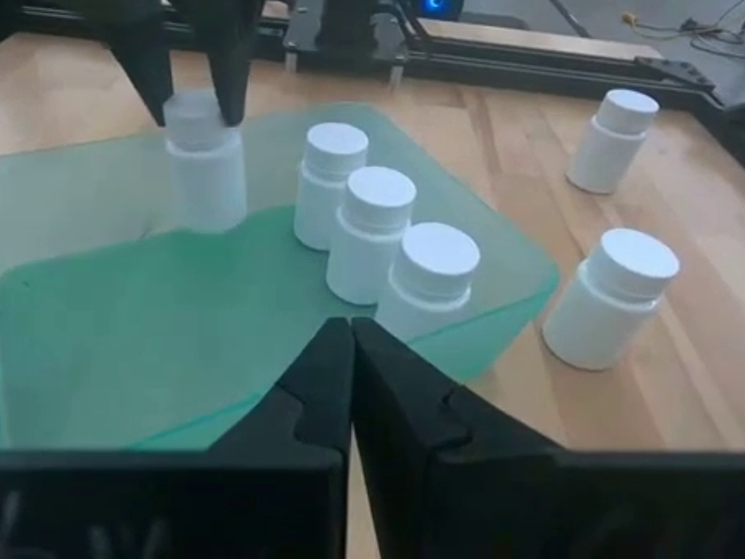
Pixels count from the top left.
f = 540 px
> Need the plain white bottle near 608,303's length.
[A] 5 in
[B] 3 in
[B]
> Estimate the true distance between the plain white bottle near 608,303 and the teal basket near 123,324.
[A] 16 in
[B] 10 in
[B]
